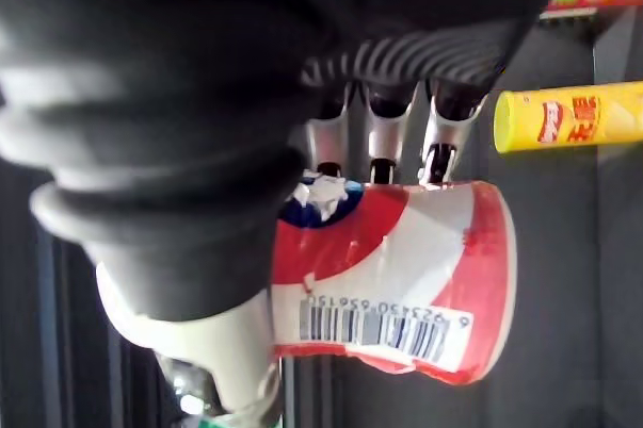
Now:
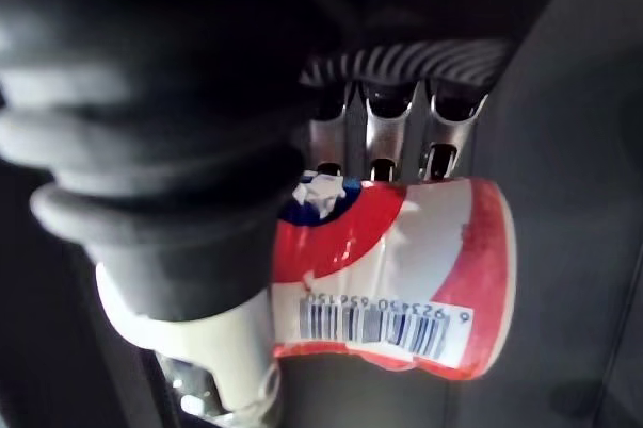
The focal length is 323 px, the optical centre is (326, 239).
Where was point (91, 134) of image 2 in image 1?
on the gripper
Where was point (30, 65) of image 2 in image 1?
on the gripper
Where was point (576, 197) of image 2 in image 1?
[546, 262]
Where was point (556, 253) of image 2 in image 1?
[541, 301]
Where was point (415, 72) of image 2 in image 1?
on the gripper
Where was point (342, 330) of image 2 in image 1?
moved
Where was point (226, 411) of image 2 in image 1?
on the gripper
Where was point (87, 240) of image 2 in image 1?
on the gripper
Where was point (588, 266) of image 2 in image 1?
[567, 310]
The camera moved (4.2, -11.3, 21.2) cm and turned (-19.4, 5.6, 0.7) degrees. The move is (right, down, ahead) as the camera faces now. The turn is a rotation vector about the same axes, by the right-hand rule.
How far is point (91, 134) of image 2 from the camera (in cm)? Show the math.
Match in image 1: it moves with the camera, so can't triangulate
Depth ≈ 4.4 cm
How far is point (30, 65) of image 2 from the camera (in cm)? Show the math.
Match in image 1: it moves with the camera, so can't triangulate
Depth ≈ 4.0 cm
